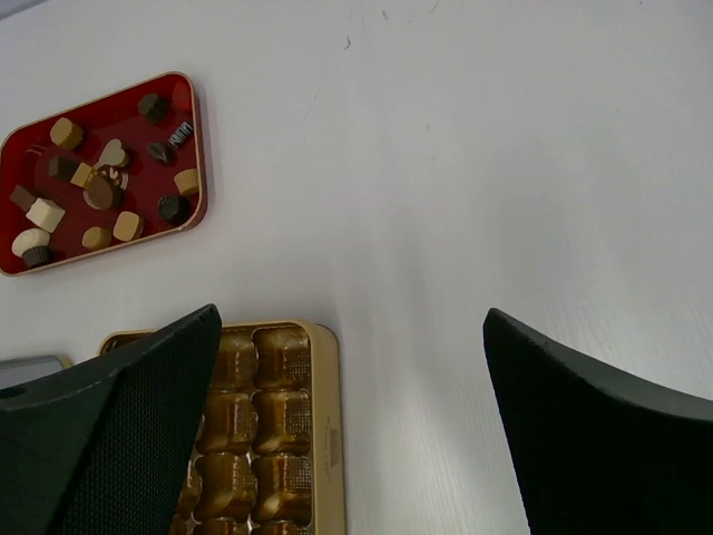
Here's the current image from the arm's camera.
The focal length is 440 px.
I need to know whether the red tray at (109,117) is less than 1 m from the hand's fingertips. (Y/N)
Y
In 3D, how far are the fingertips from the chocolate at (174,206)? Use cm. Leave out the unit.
30.1
